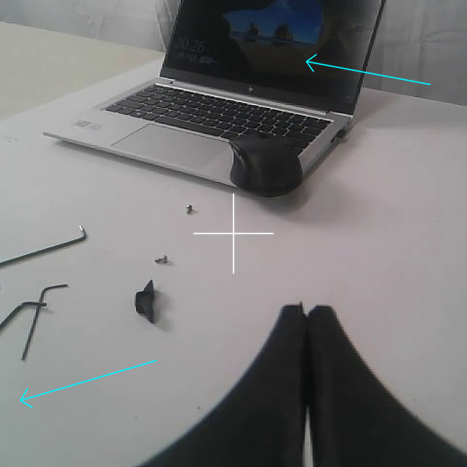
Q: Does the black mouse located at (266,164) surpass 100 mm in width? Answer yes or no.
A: no
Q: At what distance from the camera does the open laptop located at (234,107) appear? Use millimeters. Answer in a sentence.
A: The camera depth at the open laptop located at (234,107) is 618 mm.
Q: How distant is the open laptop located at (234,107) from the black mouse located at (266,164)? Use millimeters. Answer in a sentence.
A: The real-world distance between the black mouse located at (266,164) and the open laptop located at (234,107) is approximately 207 mm.
